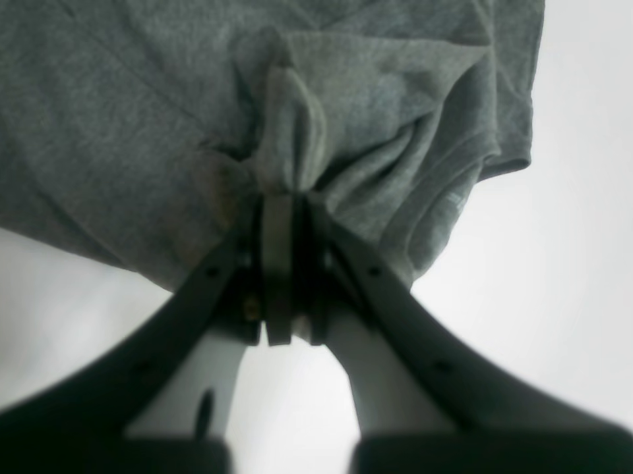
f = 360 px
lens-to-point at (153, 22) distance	14.1 cm
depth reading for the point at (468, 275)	26.8 cm
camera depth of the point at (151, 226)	14.3 cm
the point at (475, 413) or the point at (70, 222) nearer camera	The point at (475, 413)
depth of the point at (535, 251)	29.0 cm
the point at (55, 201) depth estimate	13.8 cm
